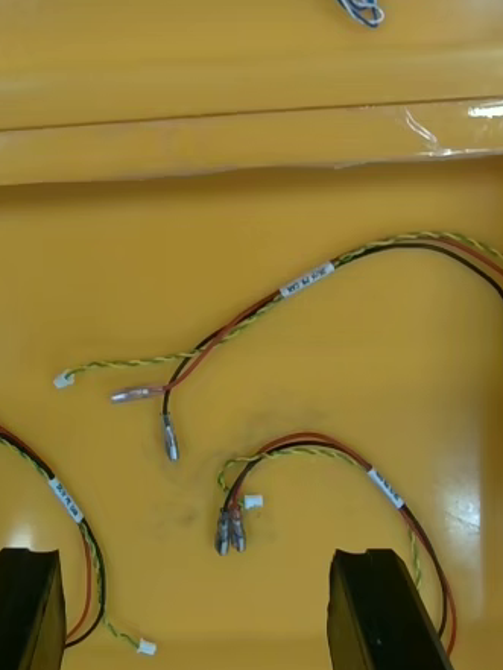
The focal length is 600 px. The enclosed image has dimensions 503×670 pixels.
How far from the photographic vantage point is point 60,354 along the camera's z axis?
0.817 ft

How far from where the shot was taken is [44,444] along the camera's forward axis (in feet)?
0.86

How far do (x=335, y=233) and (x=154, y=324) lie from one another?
0.272 feet

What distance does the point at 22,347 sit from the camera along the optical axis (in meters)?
0.25

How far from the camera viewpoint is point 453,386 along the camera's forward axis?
10.67 inches

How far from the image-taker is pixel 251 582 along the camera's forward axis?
0.971 feet

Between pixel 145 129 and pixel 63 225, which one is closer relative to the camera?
pixel 145 129

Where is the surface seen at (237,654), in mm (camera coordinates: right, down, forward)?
(-7, 156, 310)

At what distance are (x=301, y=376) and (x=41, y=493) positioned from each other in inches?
5.02

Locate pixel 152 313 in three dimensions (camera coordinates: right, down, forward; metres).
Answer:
(-0.041, -0.009, 0.247)

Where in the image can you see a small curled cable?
(303,445)

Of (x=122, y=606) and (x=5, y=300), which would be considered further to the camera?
(x=122, y=606)

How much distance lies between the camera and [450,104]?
168mm

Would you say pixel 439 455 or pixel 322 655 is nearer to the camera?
pixel 439 455

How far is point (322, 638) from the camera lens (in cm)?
31.0

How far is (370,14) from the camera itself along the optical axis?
0.21 metres

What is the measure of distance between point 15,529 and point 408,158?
23.2 cm
